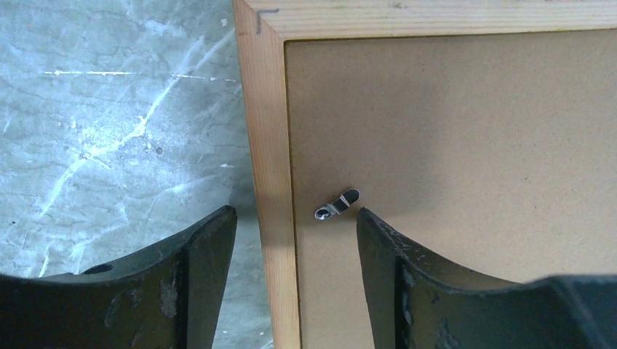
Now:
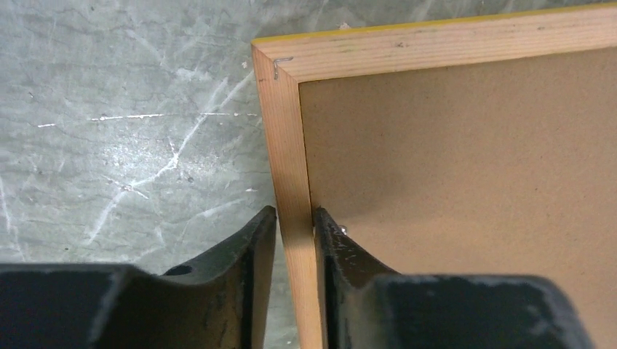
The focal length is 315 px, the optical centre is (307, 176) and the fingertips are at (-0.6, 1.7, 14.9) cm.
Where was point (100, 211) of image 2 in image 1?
[54, 180]
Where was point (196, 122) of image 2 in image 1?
[167, 84]
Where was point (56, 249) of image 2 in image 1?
[1, 222]
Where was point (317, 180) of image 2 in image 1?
[301, 155]
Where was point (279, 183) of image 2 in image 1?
[258, 158]
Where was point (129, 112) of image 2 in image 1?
[90, 67]
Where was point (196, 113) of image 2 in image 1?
[168, 74]
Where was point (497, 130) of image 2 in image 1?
[492, 112]
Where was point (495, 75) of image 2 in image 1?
[495, 50]
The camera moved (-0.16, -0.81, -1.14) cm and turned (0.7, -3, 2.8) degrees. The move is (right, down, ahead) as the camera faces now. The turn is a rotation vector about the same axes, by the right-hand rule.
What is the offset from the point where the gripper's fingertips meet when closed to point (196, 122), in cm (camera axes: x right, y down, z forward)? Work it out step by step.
In image 1: (167, 84)
Lens distortion: small
With the camera's turn undone = (167, 84) rotated by (-0.7, 3, -2.8) degrees = (183, 96)
Parallax in y = 96 − 122 = -26 px
Pixels from centre = 96 − 176 = -80 px
Depth = (focal length × move down − pixels from centre × move ahead) ÷ parallax = (315 × (-0.81) − (-80) × (-1.14)) ÷ (-26) = (-255.15 − 91.2) ÷ (-26) = -346.35 ÷ (-26) = 13.3 cm
Right of the camera = (x − centre x) × depth ÷ focal length = (196 − 307) × 13.3 ÷ 315 = -4.7 cm
Down from the camera = (y − centre y) × depth ÷ focal length = (122 − 176) × 13.3 ÷ 315 = -2.3 cm
Offset = (right, down, depth) − fingertips = (-4.7, -2.3, 13.3) − (-0.6, 1.7, 14.9) = (-4.1, -4.0, -1.6) cm
Would the fingertips close on that exact spot? no
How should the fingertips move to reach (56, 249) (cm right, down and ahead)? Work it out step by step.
In image 1: (1, 222)
Lens distortion: small
With the camera's turn undone = (1, 222) rotated by (-0.7, 3, -2.8) degrees = (33, 238)
Parallax in x = 33 − 56 = -23 px
Pixels from centre = 33 − 307 = -274 px
Depth = (focal length × move right − pixels from centre × move ahead) ÷ parallax = (315 × (-0.16) − (-274) × (-1.14)) ÷ (-23) = (-50.4 − 312.36) ÷ (-23) = -362.76 ÷ (-23) = 15.8 cm
Right of the camera ≈ -12.8 cm
Down from the camera ≈ 3.7 cm
Offset = (right, down, depth) − fingertips = (-12.8, 3.7, 15.8) − (-0.6, 1.7, 14.9) = (-12.2, 2.0, 0.9) cm
Would the fingertips close on that exact spot? no
